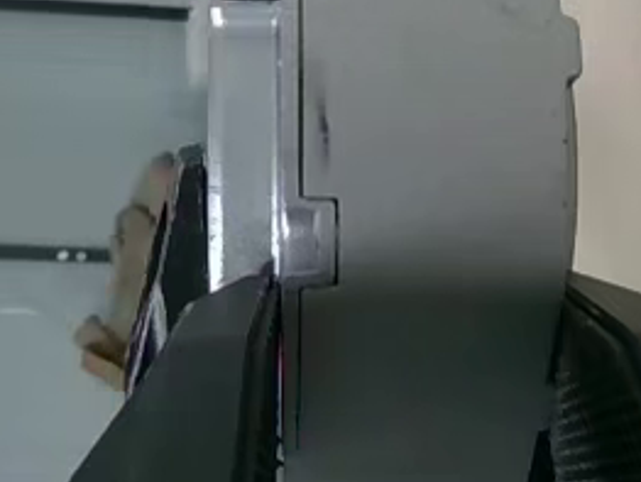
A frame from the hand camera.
Along the viewing direction, how far away is the spot at pixel (221, 45), in meters? 0.11 m
What depth does the camera see the spot at pixel (324, 272) at, in meters? 0.09 m
depth check: the spot at pixel (238, 348) beyond the spot at pixel (218, 99)? No
Depth to the spot at pixel (480, 475), please. [meters] 0.10 m
Judging from the image, how far is the spot at pixel (221, 45) from the spot at pixel (238, 348), in meters? 0.04 m
